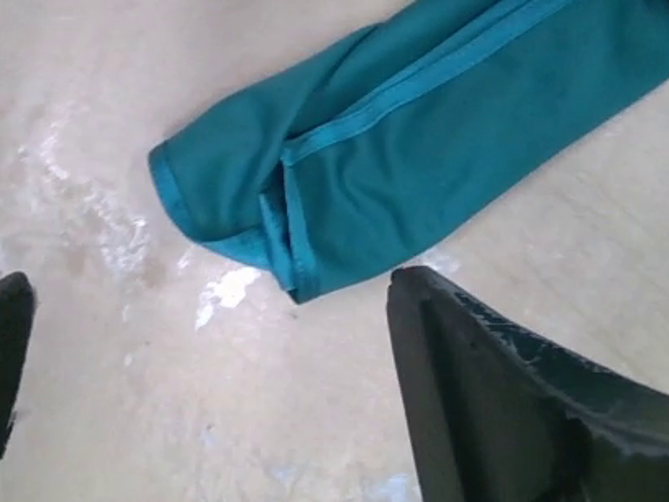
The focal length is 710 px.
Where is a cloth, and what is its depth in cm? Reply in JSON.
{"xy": [341, 161], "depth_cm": 29.5}
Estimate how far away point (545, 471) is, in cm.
8.4
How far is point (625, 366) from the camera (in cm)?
30.6
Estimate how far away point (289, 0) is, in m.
0.29
